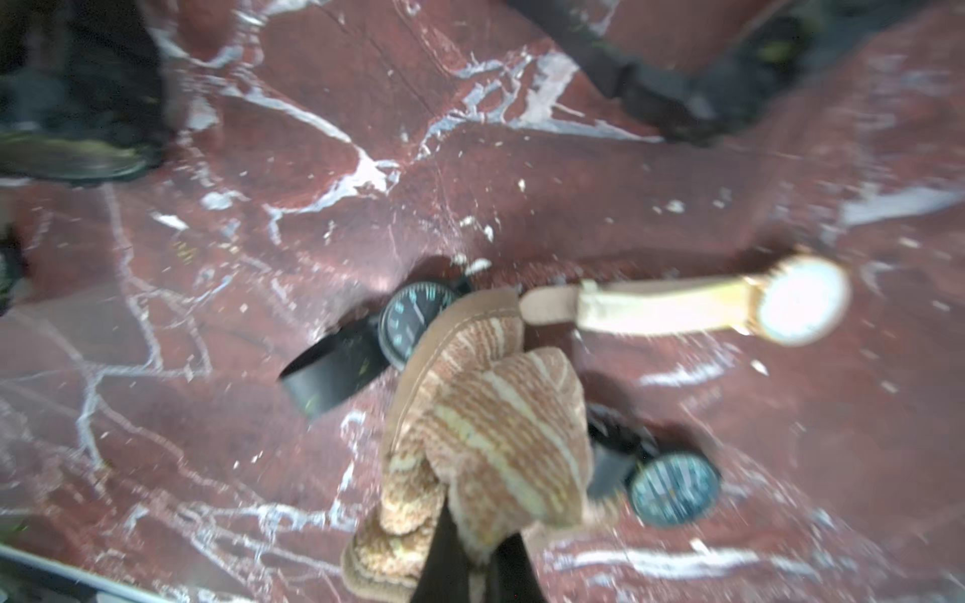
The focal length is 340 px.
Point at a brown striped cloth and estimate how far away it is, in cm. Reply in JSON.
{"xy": [487, 442], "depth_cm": 7.3}
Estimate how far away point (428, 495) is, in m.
0.087
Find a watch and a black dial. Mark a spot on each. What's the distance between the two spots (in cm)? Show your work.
Watch: pixel (373, 344), depth ≈ 14.4 cm
Black dial: pixel (420, 302), depth ≈ 13.9 cm
Gap in the image plane ≈ 2.7 cm
Depth gap = 14.4 - 13.9 = 0.5 cm
Distance = √(gap in the image plane² + depth gap²) = √(2.7² + 0.5²) = 2.7 cm
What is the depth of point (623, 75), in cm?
8.8
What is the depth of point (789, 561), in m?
0.172
